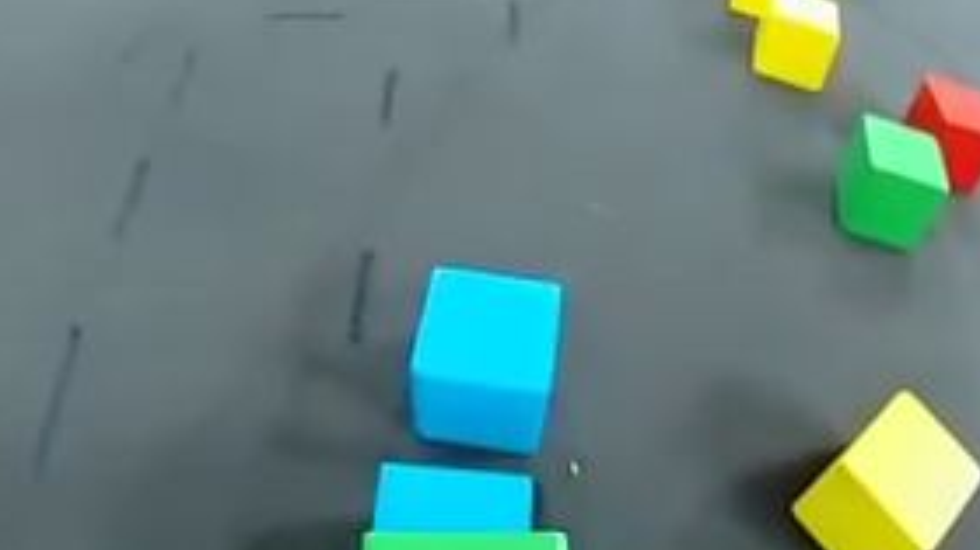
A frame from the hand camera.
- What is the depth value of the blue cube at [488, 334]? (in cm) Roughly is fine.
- 16 centimetres
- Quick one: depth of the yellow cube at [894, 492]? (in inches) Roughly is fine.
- 6 inches
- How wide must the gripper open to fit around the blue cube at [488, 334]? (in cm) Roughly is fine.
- 3 centimetres
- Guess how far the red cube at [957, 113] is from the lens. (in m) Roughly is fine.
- 0.22 metres
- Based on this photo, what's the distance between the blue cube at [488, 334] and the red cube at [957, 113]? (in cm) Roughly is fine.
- 20 centimetres
